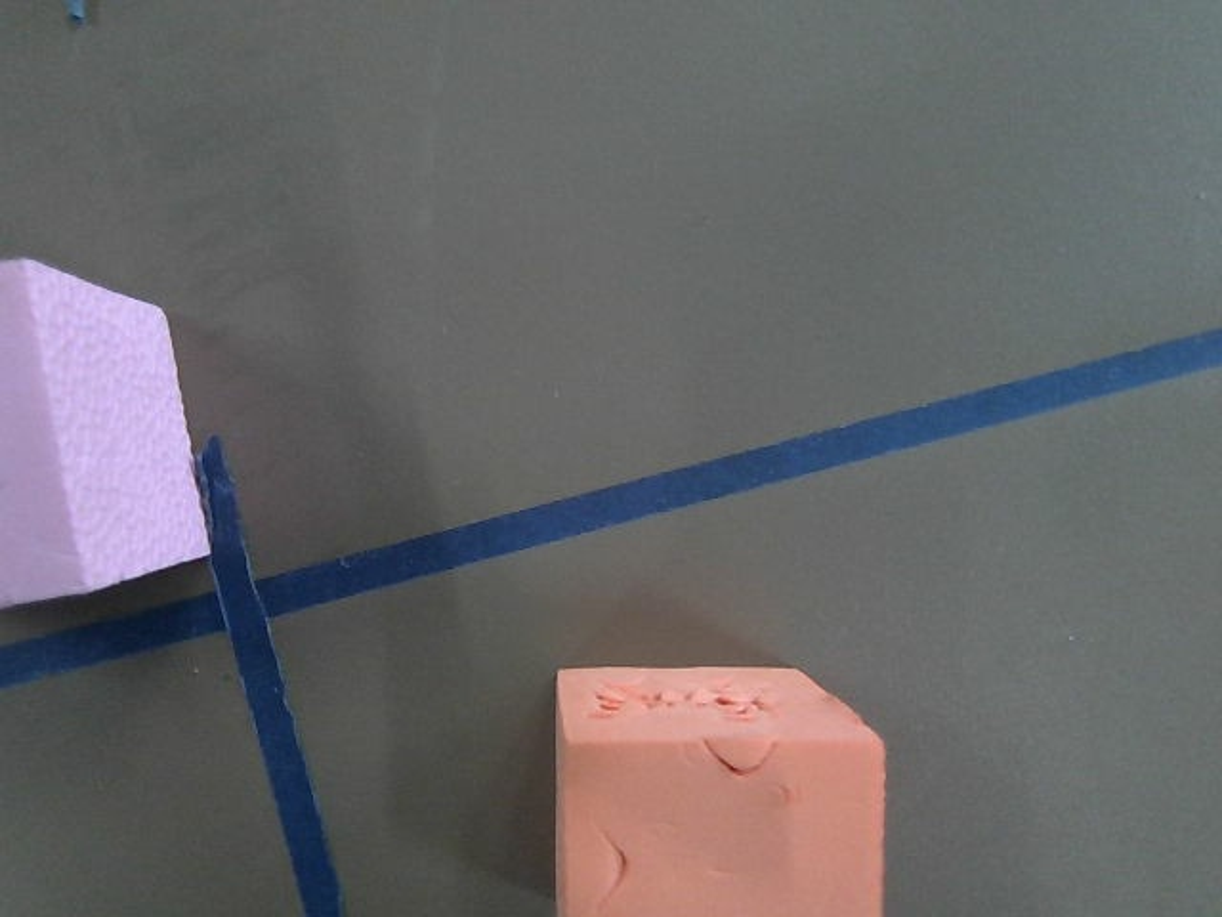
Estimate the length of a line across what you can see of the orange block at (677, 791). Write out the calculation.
Physical span ≈ 6.3 cm
Opposite edges: (556, 791), (884, 791)
Apparent span = 884 − 556 = 328 px
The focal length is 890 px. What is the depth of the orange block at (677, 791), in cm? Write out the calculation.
Distance from the camera = focal length × physical span / apparent span = 890 × 6.3 / 328 = 17.1 cm
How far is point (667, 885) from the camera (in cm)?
16.6
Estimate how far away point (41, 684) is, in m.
0.21
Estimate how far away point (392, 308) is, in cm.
22.0
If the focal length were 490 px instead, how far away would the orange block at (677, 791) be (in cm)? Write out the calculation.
Distance from the camera = focal length × physical span / apparent span = 490 × 6.3 / 328 = 9.4 cm
